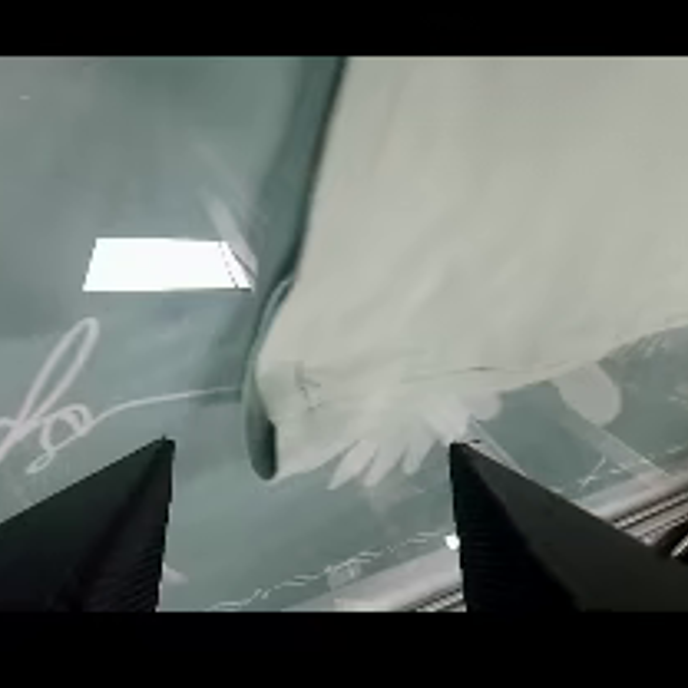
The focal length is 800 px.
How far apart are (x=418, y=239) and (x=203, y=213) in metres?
0.073

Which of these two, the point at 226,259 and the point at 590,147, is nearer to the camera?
the point at 226,259

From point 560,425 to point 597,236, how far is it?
0.127 meters

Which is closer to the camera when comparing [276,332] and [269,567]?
[276,332]

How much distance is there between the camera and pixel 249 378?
0.752 feet

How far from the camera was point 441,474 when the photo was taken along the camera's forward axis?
346mm

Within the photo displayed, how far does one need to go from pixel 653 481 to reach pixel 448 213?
397 mm

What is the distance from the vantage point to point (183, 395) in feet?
0.715

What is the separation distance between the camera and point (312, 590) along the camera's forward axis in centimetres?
35.3

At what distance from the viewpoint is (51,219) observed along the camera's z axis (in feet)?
0.531

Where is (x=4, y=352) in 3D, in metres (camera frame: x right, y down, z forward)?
(-0.076, 0.002, 0.177)

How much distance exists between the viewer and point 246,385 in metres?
0.231

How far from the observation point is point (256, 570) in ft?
1.016

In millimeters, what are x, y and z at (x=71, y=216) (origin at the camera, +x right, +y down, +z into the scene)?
(-57, -27, 164)

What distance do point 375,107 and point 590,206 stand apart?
0.373 ft

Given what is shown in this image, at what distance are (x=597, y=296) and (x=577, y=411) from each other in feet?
0.290

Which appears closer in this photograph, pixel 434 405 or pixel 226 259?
pixel 226 259

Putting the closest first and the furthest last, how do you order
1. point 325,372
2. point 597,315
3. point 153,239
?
point 153,239
point 325,372
point 597,315

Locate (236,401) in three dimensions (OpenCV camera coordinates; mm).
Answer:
(-32, 17, 233)

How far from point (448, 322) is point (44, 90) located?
0.159 metres

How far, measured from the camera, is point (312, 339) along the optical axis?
0.768 feet

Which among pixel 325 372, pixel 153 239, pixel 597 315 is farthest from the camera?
pixel 597 315

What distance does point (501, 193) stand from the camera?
9.45 inches
